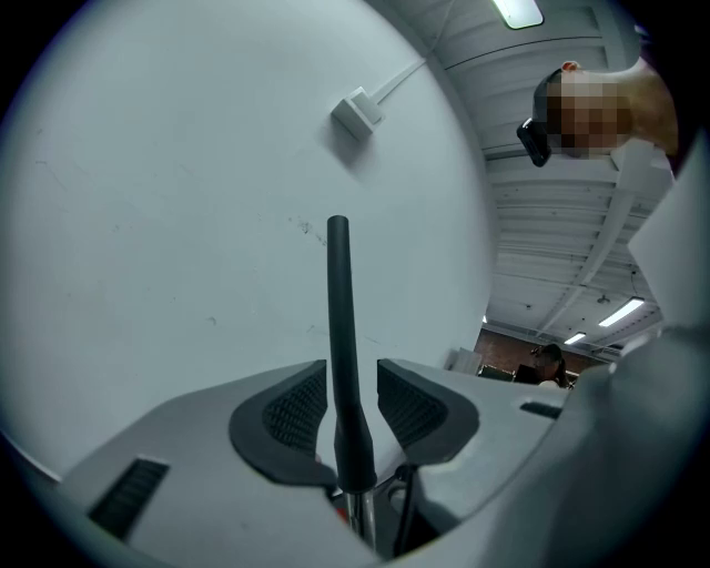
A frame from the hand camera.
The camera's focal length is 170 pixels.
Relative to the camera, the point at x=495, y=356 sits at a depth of 5370 mm.
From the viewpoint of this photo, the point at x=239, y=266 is 206 mm away.
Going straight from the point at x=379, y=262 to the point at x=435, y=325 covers 453 mm.
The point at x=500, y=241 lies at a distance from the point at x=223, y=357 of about 2953 mm.
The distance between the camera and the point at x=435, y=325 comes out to 652 mm.
